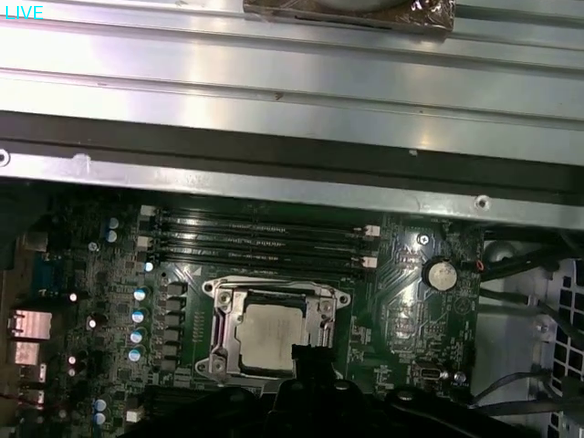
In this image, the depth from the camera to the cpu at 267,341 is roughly 24.7 centimetres.
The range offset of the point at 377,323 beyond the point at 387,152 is 15.2 centimetres.
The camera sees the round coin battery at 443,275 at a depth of 25.1 centimetres.
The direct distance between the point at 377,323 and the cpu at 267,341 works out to 7.9 centimetres.
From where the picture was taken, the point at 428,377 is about 24.7 centimetres away.
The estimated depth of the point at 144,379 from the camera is 25.4 centimetres.
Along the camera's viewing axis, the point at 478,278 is 25.8 centimetres out.
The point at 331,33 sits 28.2 centimetres from the camera.
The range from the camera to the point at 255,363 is 24.7 centimetres.
